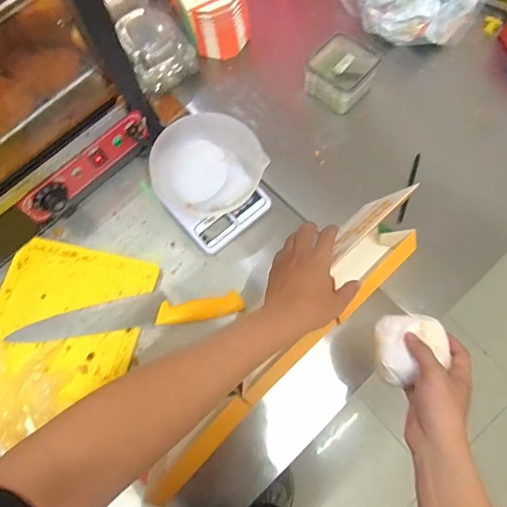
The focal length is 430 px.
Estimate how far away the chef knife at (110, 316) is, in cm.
67.8
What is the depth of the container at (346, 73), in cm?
77.7
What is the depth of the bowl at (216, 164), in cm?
71.0
